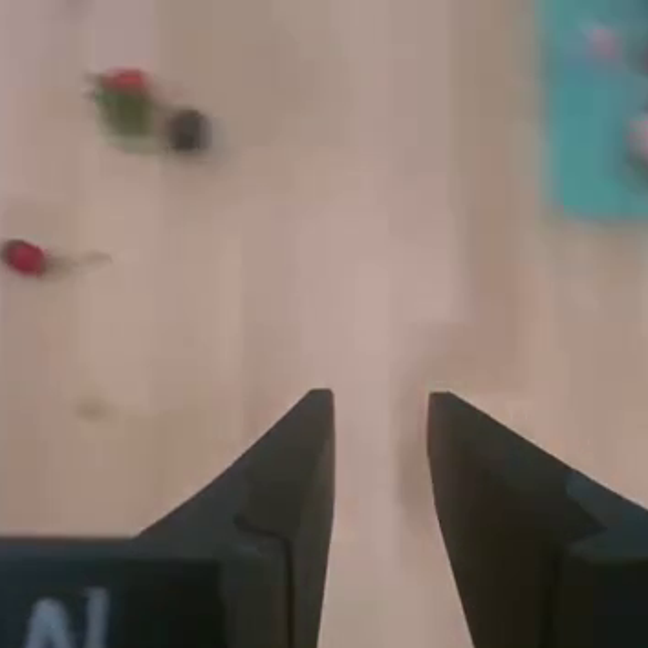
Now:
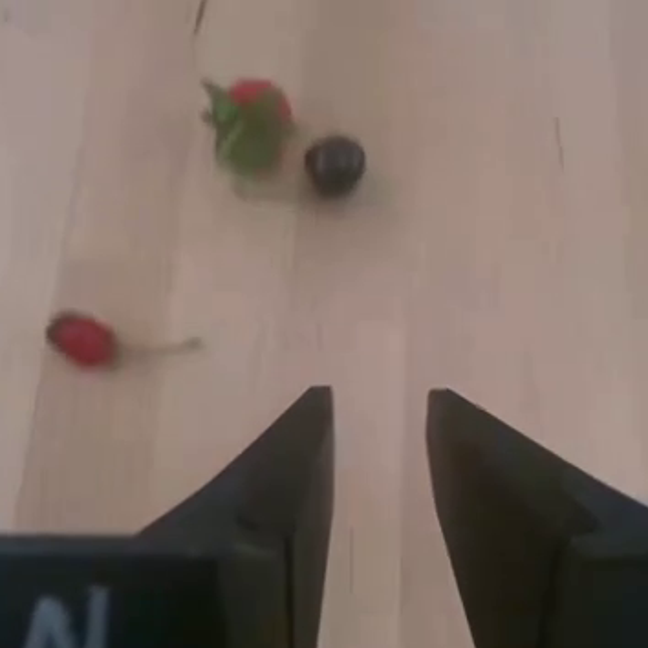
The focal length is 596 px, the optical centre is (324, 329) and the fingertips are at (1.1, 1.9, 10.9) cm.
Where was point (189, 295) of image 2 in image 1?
[95, 223]
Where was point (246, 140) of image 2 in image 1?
[122, 112]
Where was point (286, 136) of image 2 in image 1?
[152, 108]
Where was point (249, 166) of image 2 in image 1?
[126, 130]
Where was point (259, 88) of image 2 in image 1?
[131, 76]
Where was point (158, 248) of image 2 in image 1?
[67, 191]
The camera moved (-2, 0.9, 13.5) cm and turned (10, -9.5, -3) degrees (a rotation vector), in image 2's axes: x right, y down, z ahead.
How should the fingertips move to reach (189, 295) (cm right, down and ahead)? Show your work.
Match in image 1: (95, 223)
Lens distortion: small
Corrected for the turn = (95, 223) rotated by (-10, 9.5, 3) degrees = (208, 322)
Disparity in y = 322 - 295 = 27 px
Pixels from centre = 322 - 329 = -7 px
Depth = (focal length * move down - pixels from centre * move ahead) / disparity = (596 * 0.9 - (-7) * 13.5) / 27 = (536.4 - (-94.5)) / 27 = 630.9 / 27 = 23.4 cm
Right of the camera = (x - centre x) * depth / focal length = (189 - 324) * 23.4 / 596 = -5.3 cm
Down from the camera = (y - centre y) * depth / focal length = (295 - 329) * 23.4 / 596 = -1.3 cm
From the fingertips = (right, down, depth) - fingertips = (-5.3, -1.3, 23.4) - (1.1, 1.9, 10.9) = (-6.4, -3.2, 12.5) cm
Between the fingers? no
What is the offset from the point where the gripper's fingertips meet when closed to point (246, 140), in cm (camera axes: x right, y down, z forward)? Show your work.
Match in image 1: (122, 112)
Lens distortion: small
Corrected for the turn = (122, 112) rotated by (-10, 9.5, 3) degrees = (242, 223)
Disparity in y = 223 - 140 = 83 px
Pixels from centre = 223 - 329 = -106 px
Depth = (focal length * move down - pixels from centre * move ahead) / disparity = (596 * 0.9 - (-106) * 13.5) / 83 = (536.4 - (-1431)) / 83 = 1967.4 / 83 = 23.7 cm
Right of the camera = (x - centre x) * depth / focal length = (246 - 324) * 23.7 / 596 = -3.1 cm
Down from the camera = (y - centre y) * depth / focal length = (140 - 329) * 23.7 / 596 = -7.5 cm
From the fingertips = (right, down, depth) - fingertips = (-3.1, -7.5, 23.7) - (1.1, 1.9, 10.9) = (-4.2, -9.4, 12.8) cm
Between the fingers? no
